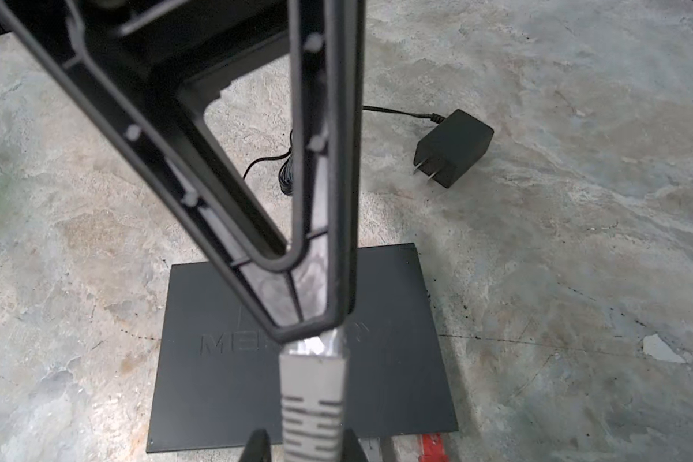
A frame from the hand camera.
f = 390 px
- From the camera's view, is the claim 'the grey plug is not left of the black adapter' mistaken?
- yes
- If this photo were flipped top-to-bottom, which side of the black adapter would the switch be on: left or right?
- left
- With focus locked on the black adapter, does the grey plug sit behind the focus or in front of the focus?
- in front of the focus
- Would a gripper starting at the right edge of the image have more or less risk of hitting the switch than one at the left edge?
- less
